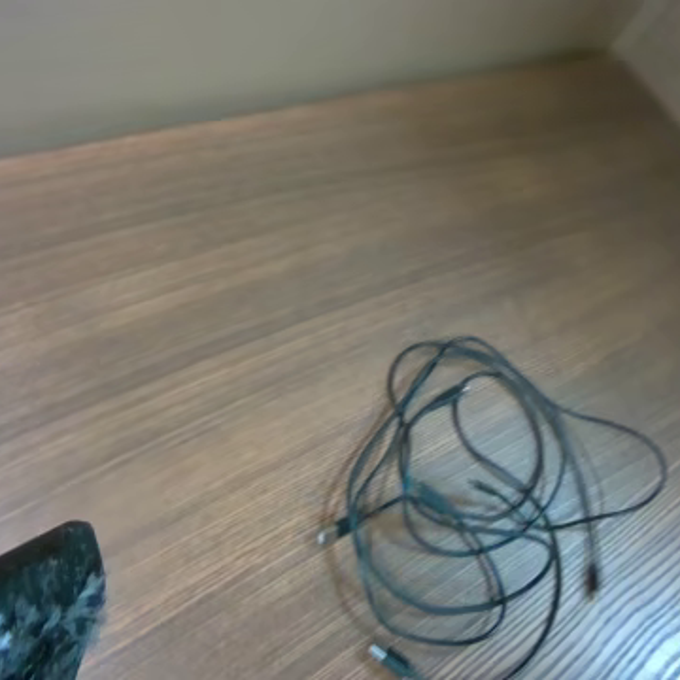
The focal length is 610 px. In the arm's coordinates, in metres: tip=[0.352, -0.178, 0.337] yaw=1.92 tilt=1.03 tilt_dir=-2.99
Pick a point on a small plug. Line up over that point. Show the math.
Small plug: pixel (388, 654)
Spot straight below the gripper: (228, 666)
Error right in the picture ≈ 0.105 m
Error up in the picture ≈ 0.011 m
Picture right, in the arm's axes = (cos(yaw), sin(yaw)) = (cos(1.92), sin(1.92)) = (-0.342, 0.940)
Picture up, in the arm's axes = (-sin(yaw), cos(yaw)) = (-0.940, -0.342)
Move = error right × picture right + error up × picture up = 0.105 × (-0.342, 0.940) + 0.011 × (-0.940, -0.342) = (-0.046, 0.095) m
Target = tip + move = (0.352, -0.178) + (-0.046, 0.095) = (0.306, -0.083) m
Distance to move = √((-0.046)² + 0.095²) = 0.106 m
Lined up before moving (within 0.02 m)? 0.106 ≥ 0.02, so no
